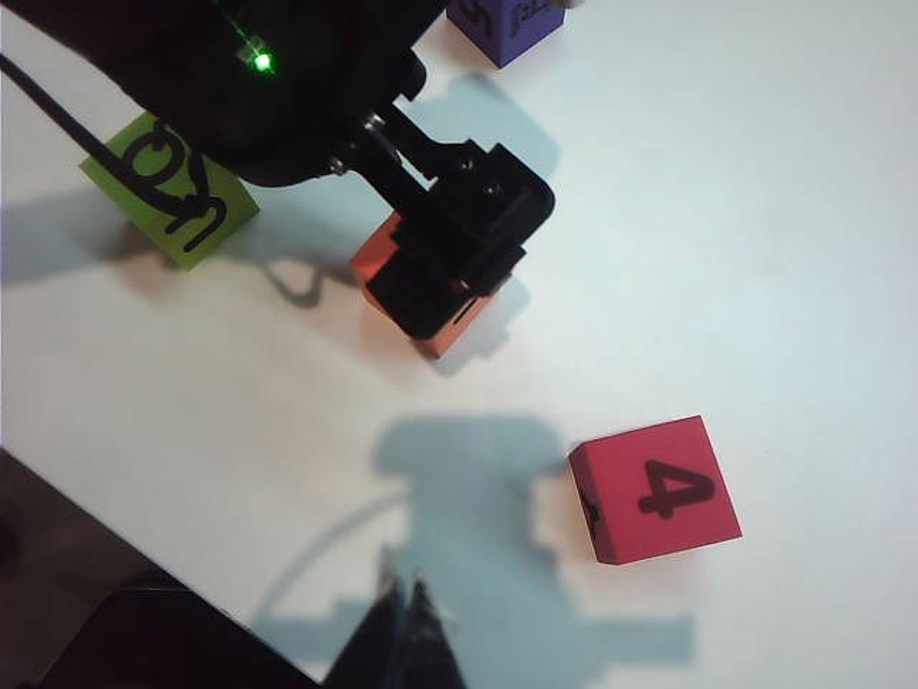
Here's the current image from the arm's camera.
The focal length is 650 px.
**Question:** Which way should the red cube at 654,498 slide to reach the nearer side edge of the photo, left or right?
**Answer:** Right.

**Question:** Suppose you trimmed away the right half of the picture. Would most of the red cube at 654,498 remain?
**Answer:** No.

